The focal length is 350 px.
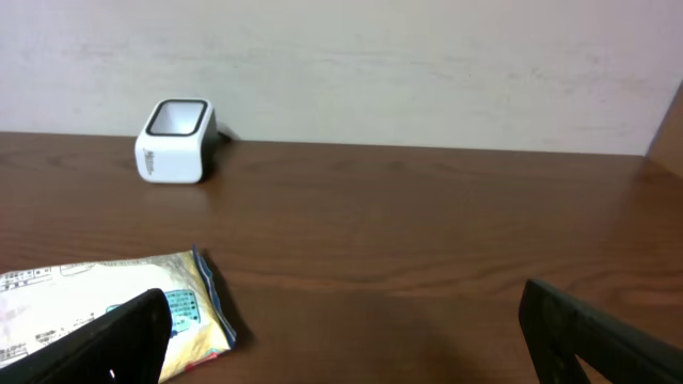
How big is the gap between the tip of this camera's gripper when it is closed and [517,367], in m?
0.24

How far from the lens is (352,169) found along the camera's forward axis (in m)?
0.54

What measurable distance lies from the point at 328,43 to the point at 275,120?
152 millimetres

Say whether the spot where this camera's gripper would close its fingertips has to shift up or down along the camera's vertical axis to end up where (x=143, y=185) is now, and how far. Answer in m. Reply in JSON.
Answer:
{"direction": "up", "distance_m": 0.042}

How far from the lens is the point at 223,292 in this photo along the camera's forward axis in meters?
0.32

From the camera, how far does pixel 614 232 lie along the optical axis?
16.58 inches

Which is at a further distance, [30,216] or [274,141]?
[274,141]

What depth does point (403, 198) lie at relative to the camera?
467 mm

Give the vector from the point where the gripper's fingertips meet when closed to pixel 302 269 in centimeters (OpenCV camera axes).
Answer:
(-3.6, 4.4, 25.1)

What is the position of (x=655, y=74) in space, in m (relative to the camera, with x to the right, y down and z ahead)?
(0.501, -0.184, 0.542)

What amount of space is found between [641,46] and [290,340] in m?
0.65

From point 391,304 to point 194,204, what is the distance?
27.3 cm

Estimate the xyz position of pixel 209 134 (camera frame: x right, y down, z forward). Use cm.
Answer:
(-18.3, -7.9, 49.1)

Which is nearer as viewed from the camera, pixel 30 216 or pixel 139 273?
pixel 139 273

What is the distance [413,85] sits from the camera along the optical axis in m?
0.55

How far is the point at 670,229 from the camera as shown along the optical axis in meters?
0.43

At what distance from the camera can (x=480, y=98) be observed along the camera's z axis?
22.19 inches

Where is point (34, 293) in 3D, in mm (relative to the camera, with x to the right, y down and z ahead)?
(-222, 76, 251)

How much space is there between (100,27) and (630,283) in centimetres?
75.5

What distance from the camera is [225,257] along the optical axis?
355 millimetres

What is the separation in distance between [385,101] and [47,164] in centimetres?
52.5

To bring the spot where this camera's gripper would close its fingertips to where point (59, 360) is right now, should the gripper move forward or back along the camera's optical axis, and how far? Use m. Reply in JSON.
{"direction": "back", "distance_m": 0.033}

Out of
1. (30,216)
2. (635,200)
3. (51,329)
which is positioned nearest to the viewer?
(51,329)

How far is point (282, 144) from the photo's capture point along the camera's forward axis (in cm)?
60.5

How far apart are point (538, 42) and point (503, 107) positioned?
0.10 meters

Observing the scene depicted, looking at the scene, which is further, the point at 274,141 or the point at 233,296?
the point at 274,141

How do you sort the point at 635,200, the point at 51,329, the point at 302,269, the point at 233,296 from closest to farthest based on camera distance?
the point at 51,329, the point at 233,296, the point at 302,269, the point at 635,200
